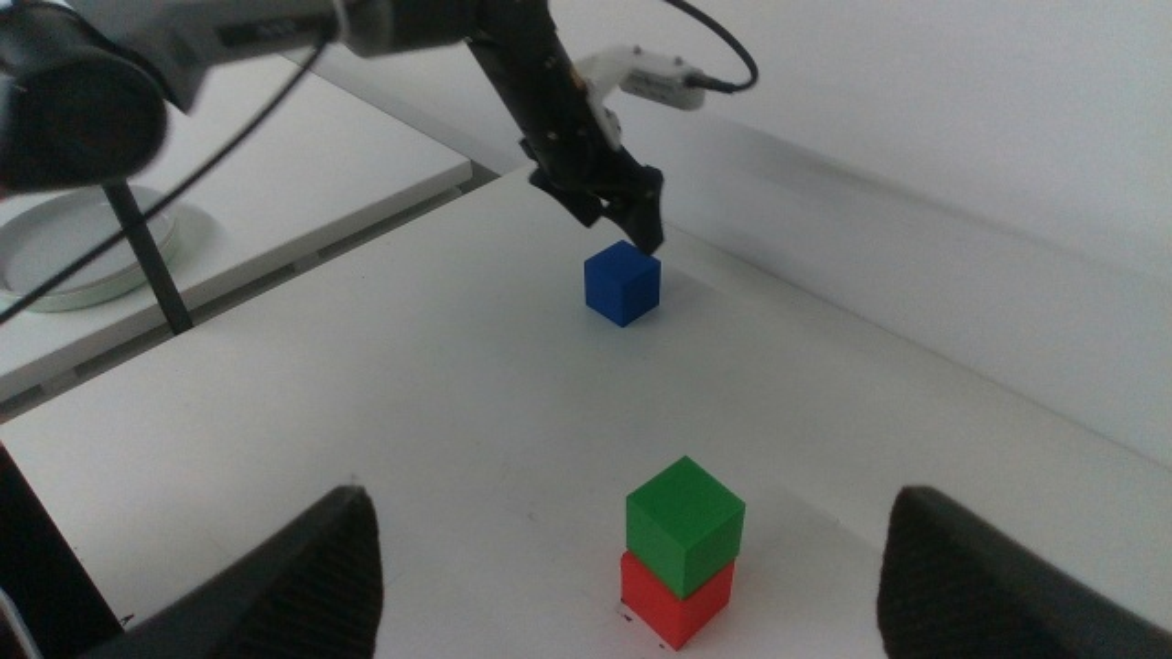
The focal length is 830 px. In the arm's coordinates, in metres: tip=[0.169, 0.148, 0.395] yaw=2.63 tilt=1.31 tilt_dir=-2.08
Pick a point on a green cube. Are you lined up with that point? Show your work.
Green cube: pixel (683, 522)
Spot straight below the gripper: below the picture
Gap right in the picture ≈ 0.045 m
Gap up in the picture ≈ 0.240 m
Picture right, in the arm's axes = (cos(yaw), sin(yaw)) = (cos(2.63), sin(2.63)) = (-0.872, 0.490)
Picture up, in the arm's axes = (-sin(yaw), cos(yaw)) = (-0.490, -0.872)
Move = gap right · picture right + gap up · picture up = 0.045 · (-0.872, 0.490) + 0.240 · (-0.490, -0.872) = (-0.157, -0.187) m
Goal = tip + move = (0.169, 0.148) + (-0.157, -0.187) = (0.012, -0.039) m
Length of the move = √((-0.157)² + (-0.187)²) = 0.244 m
Lined up (within 0.02 m)? 0.244 ≥ 0.02, so no
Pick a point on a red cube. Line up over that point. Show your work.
Red cube: pixel (674, 601)
Spot straight below the gripper: below the picture
Gap right in the picture ≈ 0.042 m
Gap up in the picture ≈ 0.231 m
Picture right, in the arm's axes = (cos(yaw), sin(yaw)) = (cos(2.63), sin(2.63)) = (-0.872, 0.490)
Picture up, in the arm's axes = (-sin(yaw), cos(yaw)) = (-0.490, -0.872)
Move = gap right · picture right + gap up · picture up = 0.042 · (-0.872, 0.490) + 0.231 · (-0.490, -0.872) = (-0.150, -0.181) m
Goal = tip + move = (0.169, 0.148) + (-0.150, -0.181) = (0.019, -0.033) m
Length of the move = √((-0.150)² + (-0.181)²) = 0.235 m
Lined up already (within 0.02 m)? 0.235 ≥ 0.02, so no
